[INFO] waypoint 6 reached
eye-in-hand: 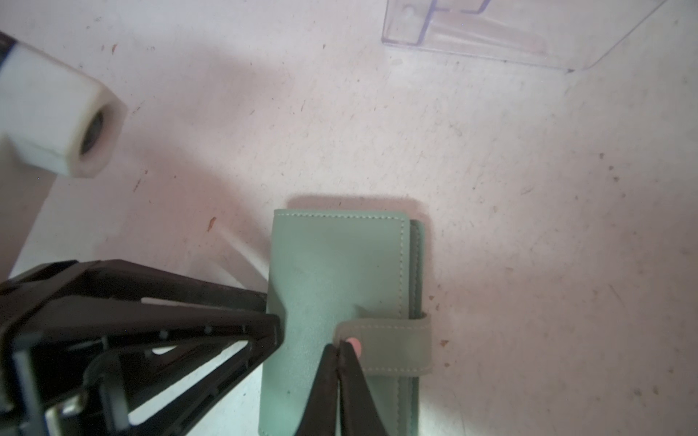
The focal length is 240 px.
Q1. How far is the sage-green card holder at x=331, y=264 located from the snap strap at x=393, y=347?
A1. 0.042 metres.

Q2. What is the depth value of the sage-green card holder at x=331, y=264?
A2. 0.115 metres.

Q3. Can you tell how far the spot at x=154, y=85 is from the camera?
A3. 0.178 metres.

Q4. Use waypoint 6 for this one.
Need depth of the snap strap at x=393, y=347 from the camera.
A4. 0.100 metres.

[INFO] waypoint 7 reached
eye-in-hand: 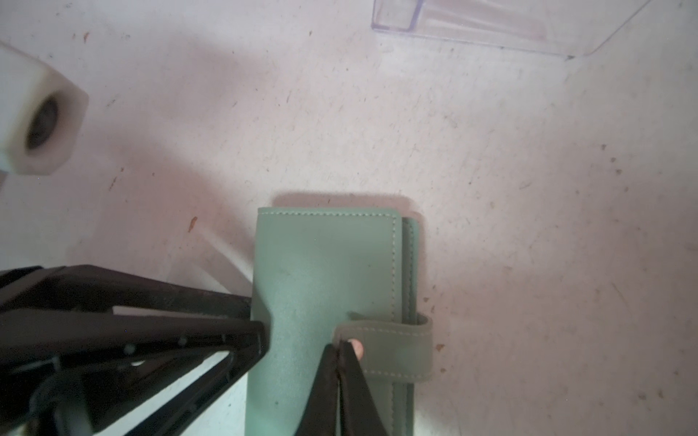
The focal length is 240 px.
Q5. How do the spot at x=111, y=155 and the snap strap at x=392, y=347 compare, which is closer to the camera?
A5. The snap strap at x=392, y=347.

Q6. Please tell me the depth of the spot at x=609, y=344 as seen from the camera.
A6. 0.099 metres.

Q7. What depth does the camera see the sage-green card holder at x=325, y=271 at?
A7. 0.108 metres.

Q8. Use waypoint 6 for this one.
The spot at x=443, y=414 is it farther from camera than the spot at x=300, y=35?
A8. Nope.

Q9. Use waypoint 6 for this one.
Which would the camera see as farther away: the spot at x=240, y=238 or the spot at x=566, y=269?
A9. The spot at x=240, y=238.

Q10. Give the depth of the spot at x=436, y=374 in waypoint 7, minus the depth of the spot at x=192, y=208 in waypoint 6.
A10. -0.048 metres.

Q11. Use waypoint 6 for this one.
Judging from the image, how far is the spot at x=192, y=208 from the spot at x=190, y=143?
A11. 0.042 metres.

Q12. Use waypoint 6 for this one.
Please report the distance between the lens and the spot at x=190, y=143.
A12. 0.165 metres.

